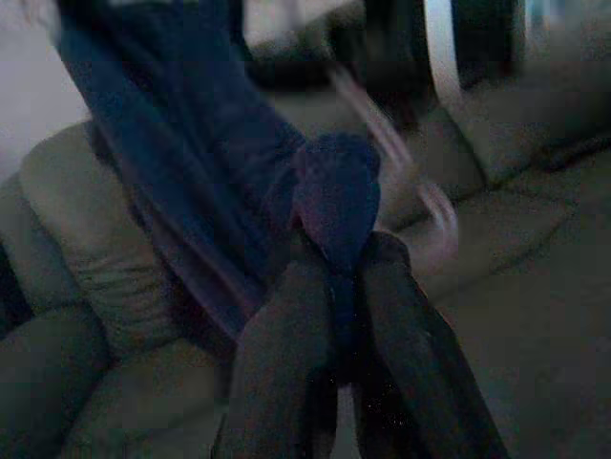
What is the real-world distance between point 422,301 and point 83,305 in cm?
103.0

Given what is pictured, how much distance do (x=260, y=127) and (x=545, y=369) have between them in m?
0.544

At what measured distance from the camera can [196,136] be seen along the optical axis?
0.124 meters

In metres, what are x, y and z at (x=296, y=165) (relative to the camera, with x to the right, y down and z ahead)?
(-0.003, -0.015, 0.085)

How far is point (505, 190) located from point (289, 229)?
934 mm

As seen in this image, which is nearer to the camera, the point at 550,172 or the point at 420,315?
the point at 420,315

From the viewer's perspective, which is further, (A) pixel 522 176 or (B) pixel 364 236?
(A) pixel 522 176

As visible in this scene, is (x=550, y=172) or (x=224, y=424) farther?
(x=550, y=172)

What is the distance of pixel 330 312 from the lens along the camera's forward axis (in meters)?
0.064

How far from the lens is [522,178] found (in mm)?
910

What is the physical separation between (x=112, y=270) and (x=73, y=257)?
9.6 centimetres

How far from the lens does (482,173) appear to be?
0.951 meters

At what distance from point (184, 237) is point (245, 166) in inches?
1.11

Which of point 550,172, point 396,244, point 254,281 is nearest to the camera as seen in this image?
point 396,244

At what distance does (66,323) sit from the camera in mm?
865

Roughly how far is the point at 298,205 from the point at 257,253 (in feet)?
0.100

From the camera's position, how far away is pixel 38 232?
2.966 feet

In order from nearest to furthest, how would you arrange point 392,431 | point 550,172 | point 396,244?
1. point 392,431
2. point 396,244
3. point 550,172

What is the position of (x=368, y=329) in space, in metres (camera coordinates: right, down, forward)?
(0.010, 0.016, 0.065)

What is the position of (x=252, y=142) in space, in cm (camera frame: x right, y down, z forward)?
(-1.8, -2.9, 12.2)

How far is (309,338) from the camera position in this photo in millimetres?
59

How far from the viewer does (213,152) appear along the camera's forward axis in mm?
123

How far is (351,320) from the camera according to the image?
74 mm
